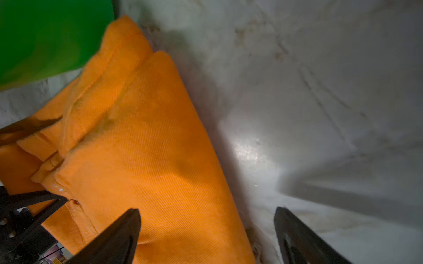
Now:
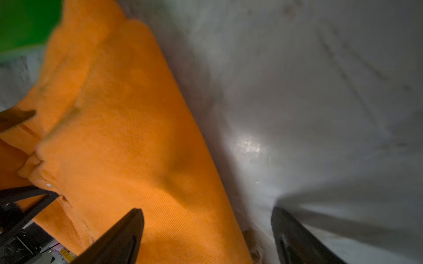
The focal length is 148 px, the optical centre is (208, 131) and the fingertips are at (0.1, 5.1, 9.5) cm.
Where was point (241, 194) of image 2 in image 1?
[242, 196]
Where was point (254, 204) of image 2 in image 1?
[253, 204]
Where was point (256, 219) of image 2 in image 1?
[255, 218]
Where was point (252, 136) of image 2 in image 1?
[251, 146]
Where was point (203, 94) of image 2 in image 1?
[211, 111]
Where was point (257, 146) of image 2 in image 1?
[256, 154]
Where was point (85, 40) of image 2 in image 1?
[120, 66]
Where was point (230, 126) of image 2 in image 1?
[234, 138]
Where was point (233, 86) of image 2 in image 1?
[236, 106]
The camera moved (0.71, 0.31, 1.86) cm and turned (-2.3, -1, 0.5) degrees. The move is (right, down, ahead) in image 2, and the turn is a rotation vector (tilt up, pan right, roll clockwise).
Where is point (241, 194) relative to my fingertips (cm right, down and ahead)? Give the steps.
Match in image 1: (242, 196)
Lens distortion: small
Without the rotation = (242, 196) rotated by (2.3, 1, -0.5) degrees = (245, 189)
Parallax in y = 189 − 194 = -5 px, too small to triangulate
Depth by eye ≈ 10.5 cm
Right of the camera ≈ 2.3 cm
Down from the camera ≈ 4.2 cm
From the fingertips = (right, down, depth) − fingertips = (2.3, 4.2, 10.5) − (0.1, 5.1, 9.5) = (2.2, -0.9, 1.0) cm
Would closing now pinch that exact spot? maybe
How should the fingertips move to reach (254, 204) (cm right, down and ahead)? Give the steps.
Match in image 1: (253, 204)
Lens distortion: small
Without the rotation = (253, 204) rotated by (2.3, 1, -0.5) degrees = (256, 197)
Parallax in y = 197 − 204 = -7 px, too small to triangulate
Depth by eye ≈ 10.4 cm
Right of the camera ≈ 3.2 cm
Down from the camera ≈ 4.8 cm
From the fingertips = (right, down, depth) − fingertips = (3.2, 4.8, 10.4) − (0.1, 5.1, 9.5) = (3.1, -0.3, 0.9) cm
Would closing now pinch that exact spot? maybe
